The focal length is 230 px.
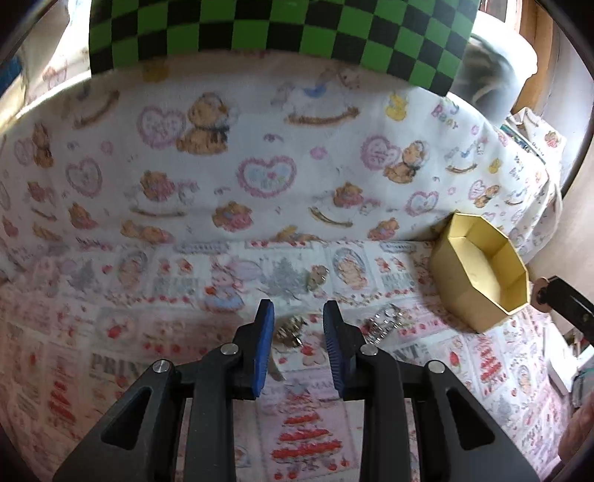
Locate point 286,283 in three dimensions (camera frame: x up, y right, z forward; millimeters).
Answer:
(-26, -7, 164)

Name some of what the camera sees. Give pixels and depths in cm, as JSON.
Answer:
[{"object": "printed tabletop cloth", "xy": [149, 334], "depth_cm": 11.7}, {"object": "small ornate earring", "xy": [289, 330], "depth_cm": 14.2}]

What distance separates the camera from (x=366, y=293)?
17.0cm

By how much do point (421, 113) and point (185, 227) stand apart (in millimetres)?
184

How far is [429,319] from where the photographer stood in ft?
0.524

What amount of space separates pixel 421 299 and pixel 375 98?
15.9cm

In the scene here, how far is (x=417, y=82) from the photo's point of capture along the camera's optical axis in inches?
3.03

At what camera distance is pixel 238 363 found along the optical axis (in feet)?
0.238

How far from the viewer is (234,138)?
0.371 feet

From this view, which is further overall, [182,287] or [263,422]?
[182,287]

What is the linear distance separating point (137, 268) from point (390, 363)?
0.177 meters

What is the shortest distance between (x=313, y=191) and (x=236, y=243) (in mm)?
73

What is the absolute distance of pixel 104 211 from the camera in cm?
12.6

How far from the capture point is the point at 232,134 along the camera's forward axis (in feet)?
0.364

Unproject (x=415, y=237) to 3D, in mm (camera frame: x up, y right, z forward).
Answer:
(10, 126, 215)

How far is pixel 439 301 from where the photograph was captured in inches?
6.82

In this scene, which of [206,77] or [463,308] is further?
[463,308]

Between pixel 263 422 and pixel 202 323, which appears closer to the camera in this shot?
pixel 263 422
